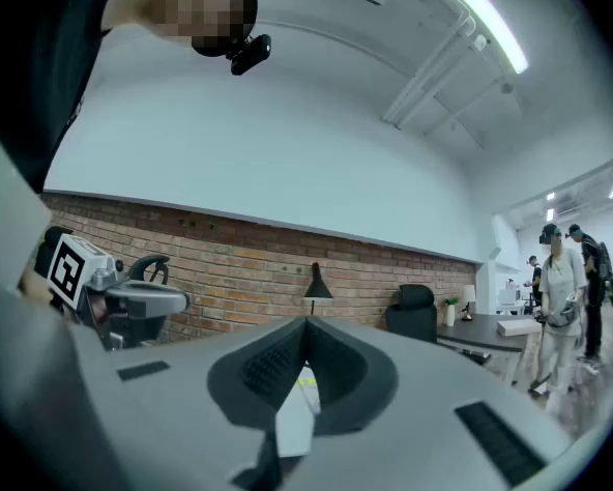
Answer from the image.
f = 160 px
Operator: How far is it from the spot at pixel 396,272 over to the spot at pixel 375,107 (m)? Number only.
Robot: 1.750
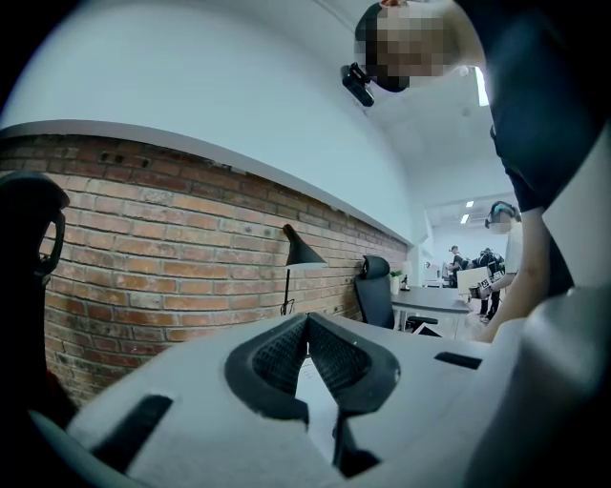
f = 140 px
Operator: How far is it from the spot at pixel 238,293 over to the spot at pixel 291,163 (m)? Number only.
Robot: 0.578
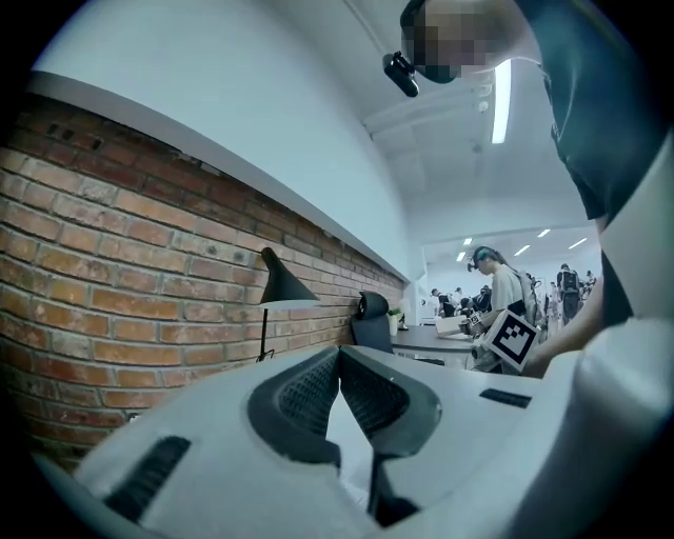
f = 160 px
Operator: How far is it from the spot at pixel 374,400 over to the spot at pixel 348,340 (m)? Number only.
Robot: 0.970
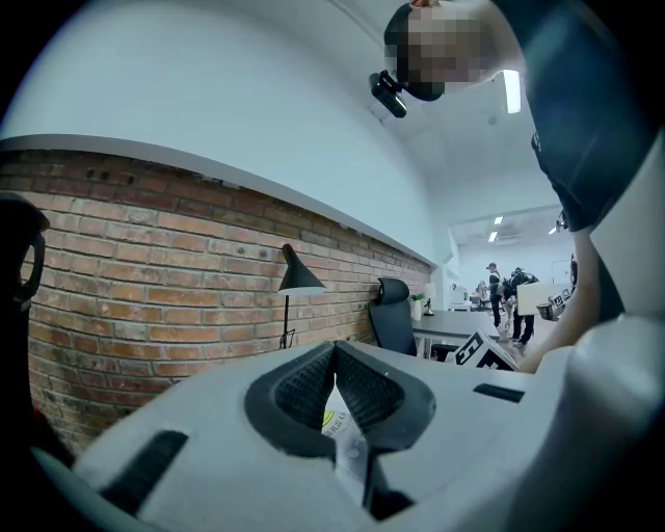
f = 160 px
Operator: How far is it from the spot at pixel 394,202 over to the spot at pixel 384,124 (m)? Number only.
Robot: 1.049
